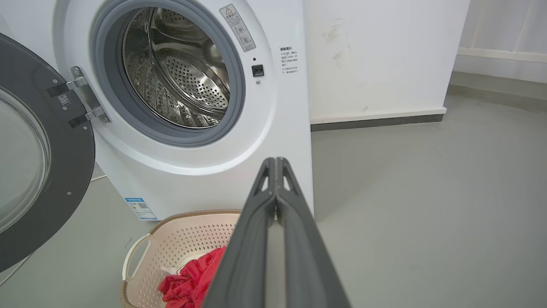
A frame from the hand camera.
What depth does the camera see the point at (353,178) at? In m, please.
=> 0.825 m
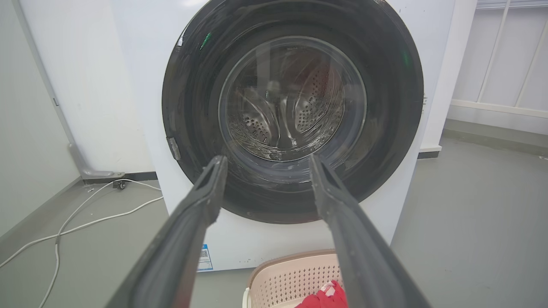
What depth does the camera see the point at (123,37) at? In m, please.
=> 0.353 m
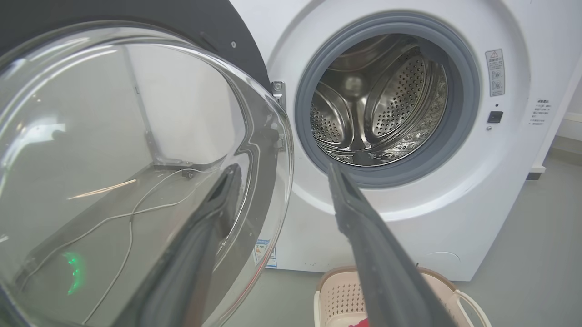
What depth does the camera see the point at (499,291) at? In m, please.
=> 0.588 m
